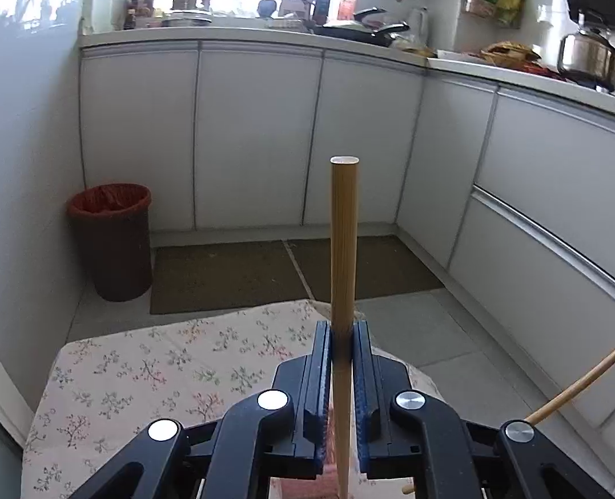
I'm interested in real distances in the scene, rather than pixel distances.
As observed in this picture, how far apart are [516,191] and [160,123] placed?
107.1 cm

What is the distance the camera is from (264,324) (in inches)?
22.73

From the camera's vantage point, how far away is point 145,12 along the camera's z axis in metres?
1.175

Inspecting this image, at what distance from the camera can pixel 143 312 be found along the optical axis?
948mm

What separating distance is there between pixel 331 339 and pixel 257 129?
108.8 cm

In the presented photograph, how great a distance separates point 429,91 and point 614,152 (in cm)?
74.9

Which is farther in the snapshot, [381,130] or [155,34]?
[381,130]

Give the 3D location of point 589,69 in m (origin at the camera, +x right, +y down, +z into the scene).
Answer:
(0.810, -0.537, 0.683)

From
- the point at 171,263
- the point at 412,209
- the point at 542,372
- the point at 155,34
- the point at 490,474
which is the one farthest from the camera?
the point at 412,209

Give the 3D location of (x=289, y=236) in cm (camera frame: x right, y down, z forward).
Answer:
(-6.9, -5.1, 136.9)

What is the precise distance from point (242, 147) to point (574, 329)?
1.106 m

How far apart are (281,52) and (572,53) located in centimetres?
91.6

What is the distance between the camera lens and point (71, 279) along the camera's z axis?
88.5cm

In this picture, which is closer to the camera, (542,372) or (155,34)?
(542,372)

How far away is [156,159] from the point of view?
3.471 feet

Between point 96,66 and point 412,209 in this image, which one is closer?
point 96,66

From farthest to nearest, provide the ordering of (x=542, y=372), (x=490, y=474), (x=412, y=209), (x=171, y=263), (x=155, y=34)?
(x=412, y=209), (x=171, y=263), (x=155, y=34), (x=542, y=372), (x=490, y=474)

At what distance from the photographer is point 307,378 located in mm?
95

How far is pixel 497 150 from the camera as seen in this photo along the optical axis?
86.0 centimetres

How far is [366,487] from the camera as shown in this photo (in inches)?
13.73

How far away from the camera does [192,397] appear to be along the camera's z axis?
1.457 feet

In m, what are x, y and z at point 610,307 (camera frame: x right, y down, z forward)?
(0.648, 0.129, 0.545)

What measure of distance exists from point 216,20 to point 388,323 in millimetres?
1439
